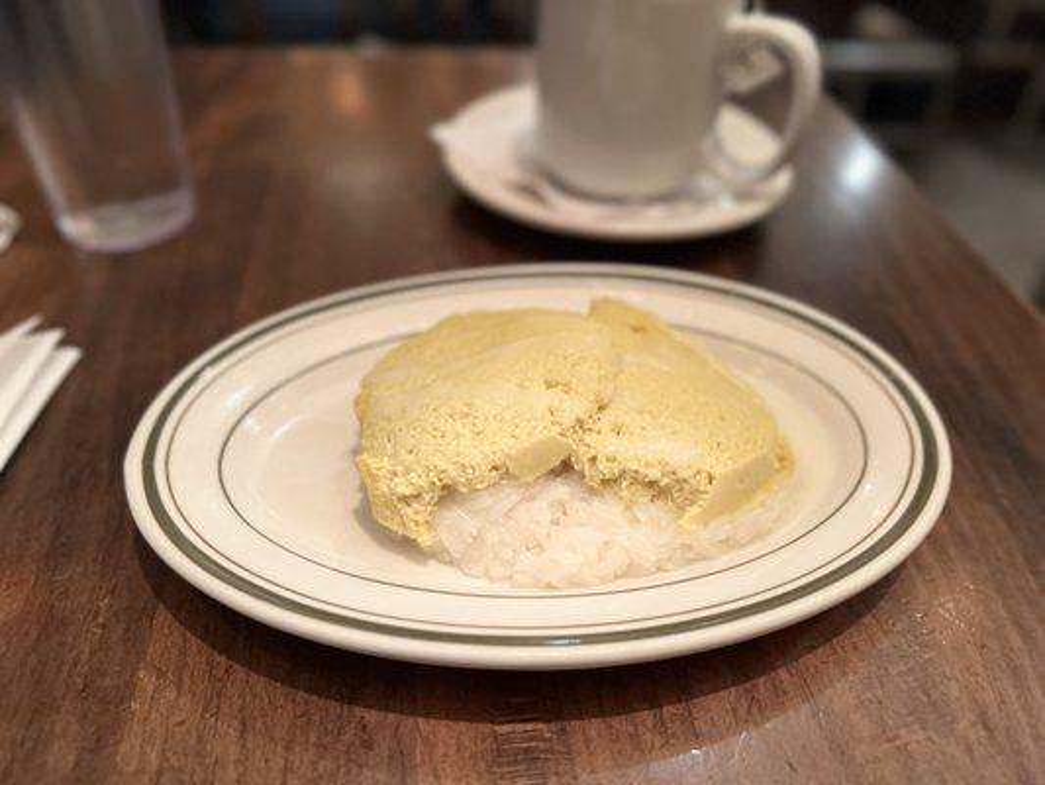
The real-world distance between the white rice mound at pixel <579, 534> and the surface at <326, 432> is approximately 10.3 cm.
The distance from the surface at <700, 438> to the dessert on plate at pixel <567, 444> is 3.9 cm.
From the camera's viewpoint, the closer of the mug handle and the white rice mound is the white rice mound.
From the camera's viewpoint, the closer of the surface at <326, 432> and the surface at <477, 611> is the surface at <477, 611>.
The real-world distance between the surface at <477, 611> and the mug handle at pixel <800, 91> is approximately 31.2 cm.
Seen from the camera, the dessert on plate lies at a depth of 39.3 cm.
